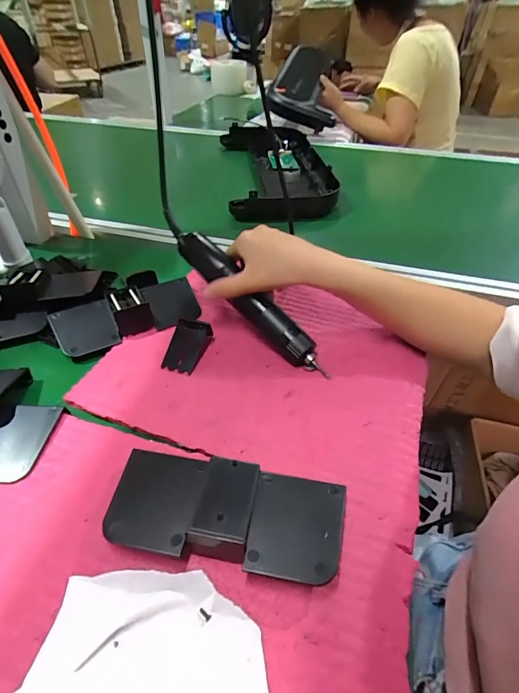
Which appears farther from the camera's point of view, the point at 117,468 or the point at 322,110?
the point at 322,110

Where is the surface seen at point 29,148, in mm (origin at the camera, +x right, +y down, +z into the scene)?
(-321, -277, 531)

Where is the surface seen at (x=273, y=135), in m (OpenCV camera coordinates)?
(0.036, -0.530, 0.955)

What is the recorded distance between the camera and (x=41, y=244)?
1.941 ft

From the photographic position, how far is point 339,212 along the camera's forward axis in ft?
2.278

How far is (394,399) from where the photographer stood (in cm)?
37.0

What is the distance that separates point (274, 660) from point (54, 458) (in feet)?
0.724

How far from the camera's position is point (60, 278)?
492 millimetres

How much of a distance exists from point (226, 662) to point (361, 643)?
81mm

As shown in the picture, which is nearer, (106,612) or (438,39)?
(106,612)

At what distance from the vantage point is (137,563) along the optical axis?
0.256 meters

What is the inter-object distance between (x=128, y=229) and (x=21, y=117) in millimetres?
196

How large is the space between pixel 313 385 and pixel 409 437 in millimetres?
99

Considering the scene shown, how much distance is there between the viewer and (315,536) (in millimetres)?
251

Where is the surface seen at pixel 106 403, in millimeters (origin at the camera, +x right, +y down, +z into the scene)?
(-144, 54, 357)

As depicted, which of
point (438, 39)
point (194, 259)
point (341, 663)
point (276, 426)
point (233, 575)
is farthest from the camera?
point (438, 39)

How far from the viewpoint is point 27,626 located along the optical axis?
231mm

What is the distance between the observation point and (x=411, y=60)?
38.98 inches

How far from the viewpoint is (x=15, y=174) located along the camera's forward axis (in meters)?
0.528

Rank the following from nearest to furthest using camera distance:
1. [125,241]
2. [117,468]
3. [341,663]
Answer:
1. [341,663]
2. [117,468]
3. [125,241]

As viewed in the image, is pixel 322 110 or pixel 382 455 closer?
pixel 382 455

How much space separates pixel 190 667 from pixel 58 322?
34.6 cm

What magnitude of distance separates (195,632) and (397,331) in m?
0.333
